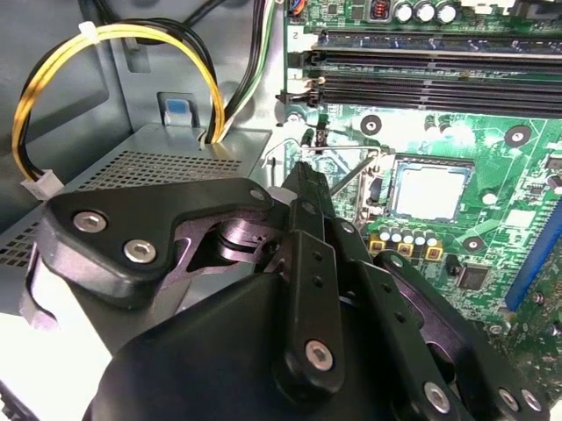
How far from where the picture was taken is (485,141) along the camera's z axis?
185 millimetres

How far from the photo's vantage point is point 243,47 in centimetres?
19.2

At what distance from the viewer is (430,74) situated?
0.564 feet

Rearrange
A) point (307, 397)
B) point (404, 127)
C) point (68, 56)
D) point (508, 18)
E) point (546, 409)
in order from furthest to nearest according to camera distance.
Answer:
1. point (404, 127)
2. point (508, 18)
3. point (68, 56)
4. point (546, 409)
5. point (307, 397)

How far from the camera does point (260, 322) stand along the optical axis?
0.074 meters

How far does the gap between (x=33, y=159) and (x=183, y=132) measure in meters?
0.083

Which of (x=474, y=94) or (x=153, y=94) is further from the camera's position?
(x=153, y=94)

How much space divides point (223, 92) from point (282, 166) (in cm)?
5.8

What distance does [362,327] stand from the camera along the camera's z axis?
8.7 centimetres

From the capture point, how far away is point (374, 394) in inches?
2.75

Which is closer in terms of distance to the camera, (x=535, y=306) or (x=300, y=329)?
(x=300, y=329)

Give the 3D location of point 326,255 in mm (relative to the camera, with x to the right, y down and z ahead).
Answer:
(13, 13, 96)

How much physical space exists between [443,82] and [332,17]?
0.206 feet

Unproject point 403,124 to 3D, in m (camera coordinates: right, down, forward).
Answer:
(0.067, -0.046, 0.189)

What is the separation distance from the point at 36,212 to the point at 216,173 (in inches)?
3.19

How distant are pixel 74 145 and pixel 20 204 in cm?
4.7

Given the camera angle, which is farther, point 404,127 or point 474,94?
point 404,127

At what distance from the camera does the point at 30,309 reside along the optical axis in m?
0.079

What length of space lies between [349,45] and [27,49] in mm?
144

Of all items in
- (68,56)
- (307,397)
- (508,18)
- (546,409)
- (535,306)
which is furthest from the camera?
(535,306)

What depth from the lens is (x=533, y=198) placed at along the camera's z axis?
7.79 inches

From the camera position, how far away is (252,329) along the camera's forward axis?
0.071 meters

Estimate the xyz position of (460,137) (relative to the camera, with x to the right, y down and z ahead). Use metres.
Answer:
(0.098, -0.039, 0.187)
